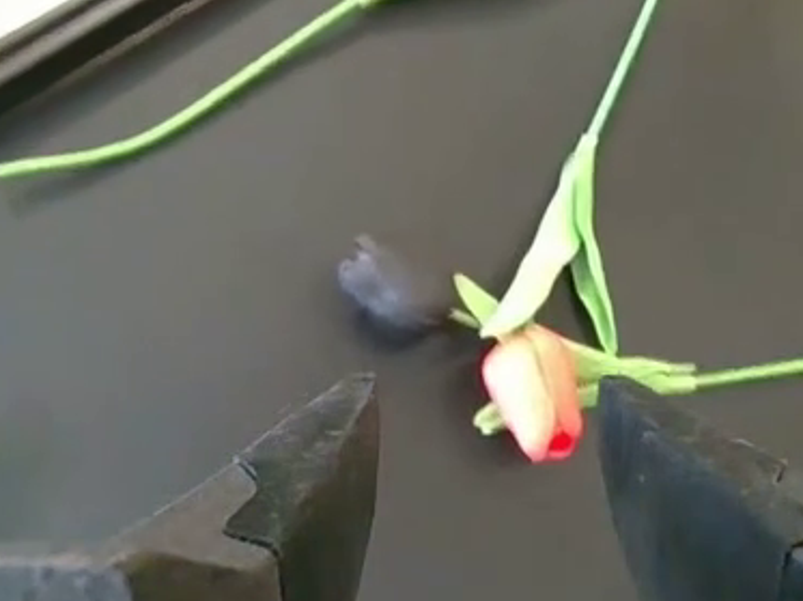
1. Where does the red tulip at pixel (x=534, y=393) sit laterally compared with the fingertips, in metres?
0.026 m right
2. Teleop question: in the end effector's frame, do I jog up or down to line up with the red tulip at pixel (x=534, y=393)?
down
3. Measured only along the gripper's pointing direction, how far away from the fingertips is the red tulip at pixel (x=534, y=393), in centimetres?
12.8 cm
